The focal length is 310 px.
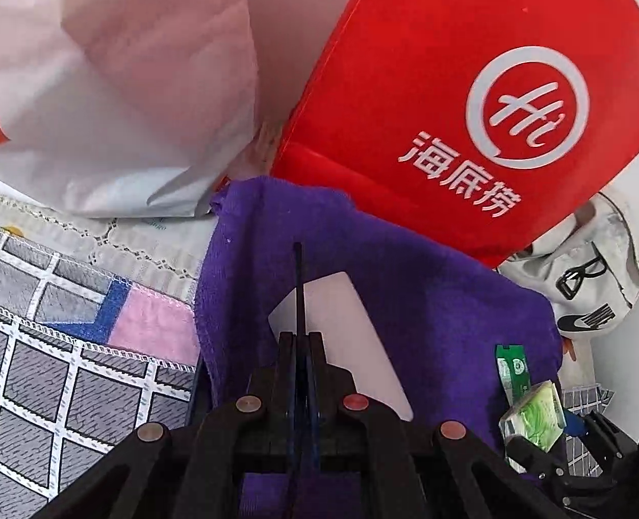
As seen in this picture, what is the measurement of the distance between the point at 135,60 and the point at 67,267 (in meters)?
0.123

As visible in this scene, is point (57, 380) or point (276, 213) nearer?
point (57, 380)

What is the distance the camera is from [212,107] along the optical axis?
0.132 m

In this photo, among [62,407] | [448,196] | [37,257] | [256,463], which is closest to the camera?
[256,463]

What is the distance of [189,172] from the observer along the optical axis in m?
0.153

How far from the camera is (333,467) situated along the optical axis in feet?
0.208

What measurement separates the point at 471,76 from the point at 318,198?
11.5cm

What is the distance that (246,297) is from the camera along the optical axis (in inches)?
6.41

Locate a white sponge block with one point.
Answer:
(344, 346)

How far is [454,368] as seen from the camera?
0.222 m

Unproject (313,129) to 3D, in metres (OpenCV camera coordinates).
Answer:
(-0.003, -0.077, 0.175)

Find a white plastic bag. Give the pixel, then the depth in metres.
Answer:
(74, 86), 0.063 metres

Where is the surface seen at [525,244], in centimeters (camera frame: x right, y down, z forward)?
(18.2, -1.3, 23.3)

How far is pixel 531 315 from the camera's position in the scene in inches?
10.65

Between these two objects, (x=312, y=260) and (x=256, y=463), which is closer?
(x=256, y=463)

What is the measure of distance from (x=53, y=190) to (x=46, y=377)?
0.096m

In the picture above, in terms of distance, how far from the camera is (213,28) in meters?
0.096

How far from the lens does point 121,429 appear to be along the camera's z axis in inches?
4.46
